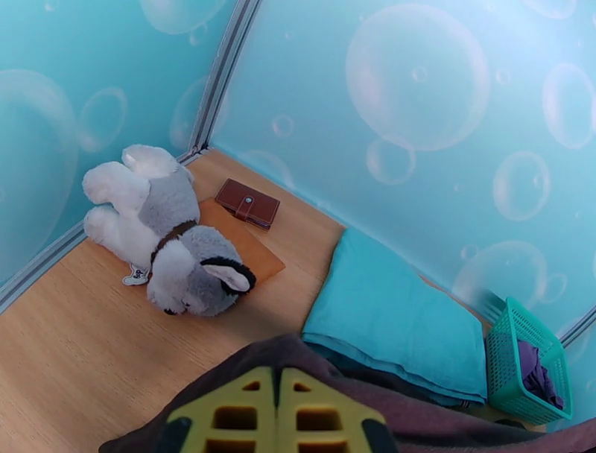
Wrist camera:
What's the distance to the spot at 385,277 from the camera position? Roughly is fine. 524 millimeters
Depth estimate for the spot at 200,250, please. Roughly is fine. 328 millimeters
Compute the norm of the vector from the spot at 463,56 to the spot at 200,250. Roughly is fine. 549 millimeters
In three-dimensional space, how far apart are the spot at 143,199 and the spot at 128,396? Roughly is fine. 220 millimeters
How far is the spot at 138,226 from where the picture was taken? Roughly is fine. 332 millimeters
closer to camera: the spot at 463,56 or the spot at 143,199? the spot at 143,199
